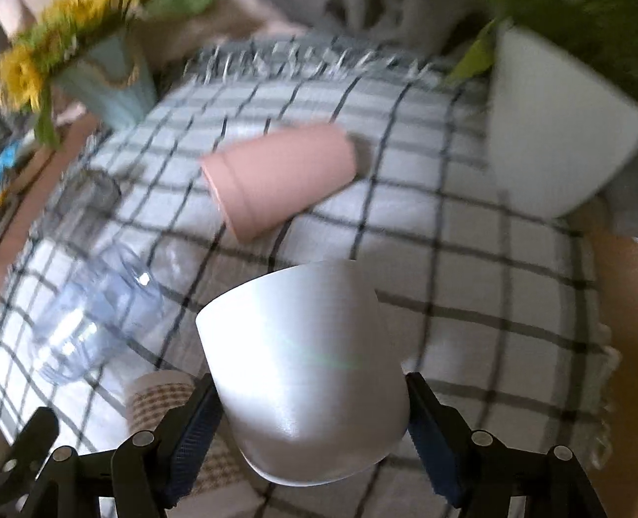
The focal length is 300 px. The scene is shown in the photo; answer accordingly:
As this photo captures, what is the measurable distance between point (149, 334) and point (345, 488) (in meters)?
0.185

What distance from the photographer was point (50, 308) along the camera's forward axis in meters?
0.159

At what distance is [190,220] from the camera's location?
0.852 feet

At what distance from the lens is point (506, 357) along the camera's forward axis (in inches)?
6.83

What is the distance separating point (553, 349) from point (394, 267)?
0.141 meters

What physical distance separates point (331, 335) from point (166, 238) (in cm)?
22.8

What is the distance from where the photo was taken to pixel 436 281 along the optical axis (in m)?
0.207

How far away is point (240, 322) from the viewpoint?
0.083 metres

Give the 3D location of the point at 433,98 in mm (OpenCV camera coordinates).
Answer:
(137, -198, 313)

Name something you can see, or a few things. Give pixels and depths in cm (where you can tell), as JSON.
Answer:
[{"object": "white cup", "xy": [302, 369], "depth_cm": 7.6}, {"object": "white plant pot", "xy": [559, 132]}]

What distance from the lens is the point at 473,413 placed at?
0.159 metres

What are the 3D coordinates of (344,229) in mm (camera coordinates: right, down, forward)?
(20, -23, 236)

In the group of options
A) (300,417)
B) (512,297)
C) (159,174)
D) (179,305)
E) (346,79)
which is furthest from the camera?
(346,79)

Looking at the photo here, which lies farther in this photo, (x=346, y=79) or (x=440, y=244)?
(x=346, y=79)

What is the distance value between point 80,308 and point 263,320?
166mm

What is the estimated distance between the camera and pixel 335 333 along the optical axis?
0.082 m

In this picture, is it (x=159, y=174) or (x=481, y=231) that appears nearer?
(x=481, y=231)

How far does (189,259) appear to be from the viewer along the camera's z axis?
239 millimetres
